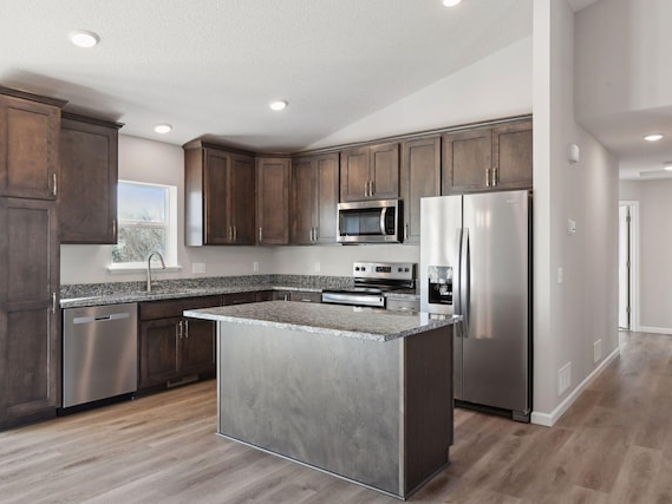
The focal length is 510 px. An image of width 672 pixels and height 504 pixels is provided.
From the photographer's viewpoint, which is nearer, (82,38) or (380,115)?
(82,38)

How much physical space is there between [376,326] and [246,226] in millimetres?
3354

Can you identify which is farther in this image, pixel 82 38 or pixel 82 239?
pixel 82 239

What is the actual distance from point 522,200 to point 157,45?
2766 millimetres

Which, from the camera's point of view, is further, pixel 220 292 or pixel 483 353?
pixel 220 292

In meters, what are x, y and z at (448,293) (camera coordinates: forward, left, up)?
(4.10, -0.91, -0.33)

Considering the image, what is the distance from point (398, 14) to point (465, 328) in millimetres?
2400

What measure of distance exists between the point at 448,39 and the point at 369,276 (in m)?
2.47

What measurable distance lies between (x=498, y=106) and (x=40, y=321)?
4195 mm

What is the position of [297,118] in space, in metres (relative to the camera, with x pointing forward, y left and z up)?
(5.09, 0.39, 1.34)

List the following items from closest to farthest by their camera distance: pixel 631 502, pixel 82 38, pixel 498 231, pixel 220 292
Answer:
pixel 631 502, pixel 82 38, pixel 498 231, pixel 220 292

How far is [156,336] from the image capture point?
4.42 meters

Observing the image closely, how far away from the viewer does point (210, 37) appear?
3.48 meters

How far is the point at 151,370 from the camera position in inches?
173

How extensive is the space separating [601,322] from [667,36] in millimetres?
2710

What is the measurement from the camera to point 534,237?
370 cm

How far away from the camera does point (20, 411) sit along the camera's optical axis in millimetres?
3588

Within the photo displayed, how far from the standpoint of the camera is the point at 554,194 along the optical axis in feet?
12.1

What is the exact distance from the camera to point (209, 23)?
3.32 meters

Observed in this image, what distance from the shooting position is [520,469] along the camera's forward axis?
9.49 feet

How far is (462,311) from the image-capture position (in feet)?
13.0

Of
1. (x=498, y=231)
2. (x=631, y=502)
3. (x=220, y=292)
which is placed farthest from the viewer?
(x=220, y=292)

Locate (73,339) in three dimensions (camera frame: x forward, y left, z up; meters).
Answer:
(3.86, 1.99, -0.66)
